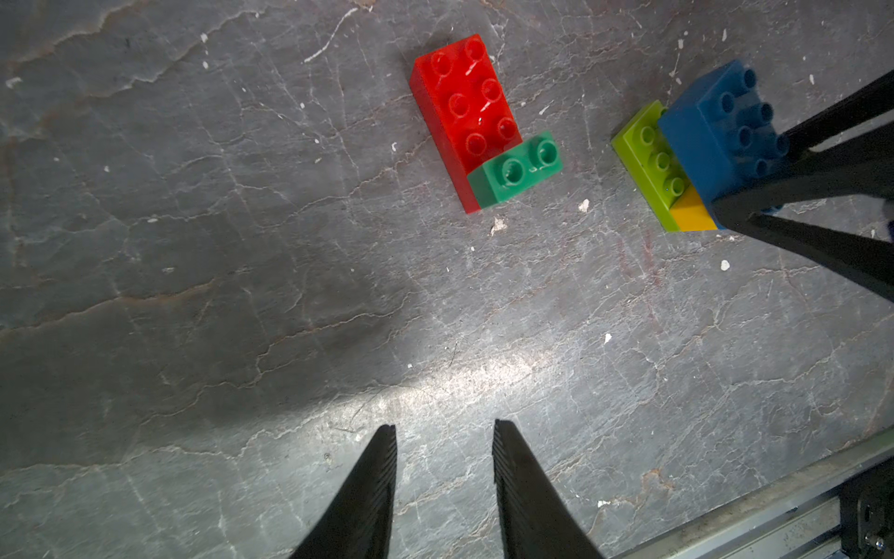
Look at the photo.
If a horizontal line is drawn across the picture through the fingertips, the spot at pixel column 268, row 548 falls below it.
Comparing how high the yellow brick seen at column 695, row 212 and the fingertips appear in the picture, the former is higher.
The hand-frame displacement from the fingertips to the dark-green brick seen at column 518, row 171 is 2.7 cm to the right, 6.6 cm up and 5.6 cm forward.
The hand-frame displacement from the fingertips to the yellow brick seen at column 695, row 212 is 13.2 cm to the right, 3.9 cm up and 9.7 cm forward.
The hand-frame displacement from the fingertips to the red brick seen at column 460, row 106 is 0.7 cm to the right, 8.6 cm up and 8.2 cm forward.
